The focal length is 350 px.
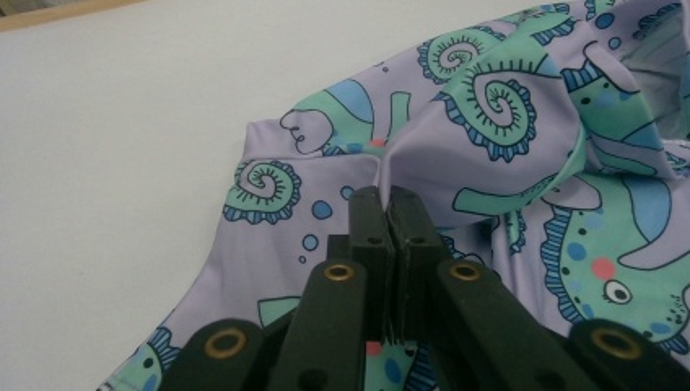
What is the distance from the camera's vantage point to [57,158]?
17.8 centimetres

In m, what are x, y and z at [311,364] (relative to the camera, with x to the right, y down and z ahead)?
(-0.005, 0.024, 0.050)

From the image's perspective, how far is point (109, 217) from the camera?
6.06 inches

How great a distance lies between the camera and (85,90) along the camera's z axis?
215 mm

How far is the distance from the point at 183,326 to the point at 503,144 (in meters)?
0.115

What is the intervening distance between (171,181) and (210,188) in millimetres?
20

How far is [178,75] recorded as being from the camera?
0.735 ft

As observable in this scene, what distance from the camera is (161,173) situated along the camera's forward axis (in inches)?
6.72

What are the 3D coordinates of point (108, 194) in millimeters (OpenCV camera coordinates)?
(-110, -1, 162)

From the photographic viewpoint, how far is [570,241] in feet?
0.401

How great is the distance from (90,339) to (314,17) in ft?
0.818

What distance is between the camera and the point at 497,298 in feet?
0.210

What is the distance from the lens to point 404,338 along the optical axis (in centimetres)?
8.1

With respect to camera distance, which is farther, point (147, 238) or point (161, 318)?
point (147, 238)

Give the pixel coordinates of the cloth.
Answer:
[489, 123]

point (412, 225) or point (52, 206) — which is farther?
point (52, 206)

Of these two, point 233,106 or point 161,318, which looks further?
point 233,106

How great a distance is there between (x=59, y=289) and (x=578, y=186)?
20.6 cm
